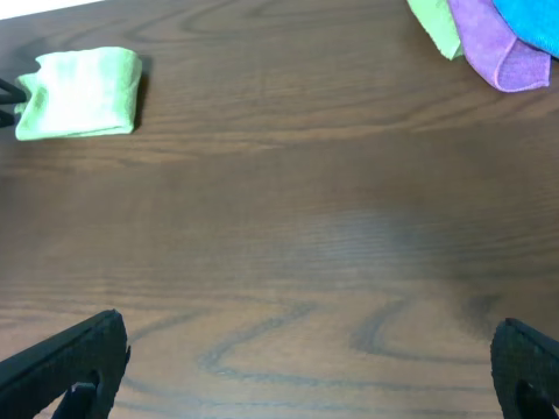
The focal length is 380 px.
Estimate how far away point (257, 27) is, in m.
0.53
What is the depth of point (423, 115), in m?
0.41
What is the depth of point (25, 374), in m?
0.06
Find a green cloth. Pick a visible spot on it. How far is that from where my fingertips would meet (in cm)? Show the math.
Where the fingertips would meet: pixel (305, 346), depth ≈ 9.5 cm
Green cloth: pixel (80, 89), depth ≈ 47.7 cm
Ahead = object depth − fingertip depth = 47.7 − 9.5 = 38.2 cm
Right of the fingertips ≈ -28.7 cm
Down from the fingertips ≈ -18.6 cm
Distance = √(ahead² + right² + down²) = √(38.2² + (-28.7)² + (-18.6)²) = 51.3 cm
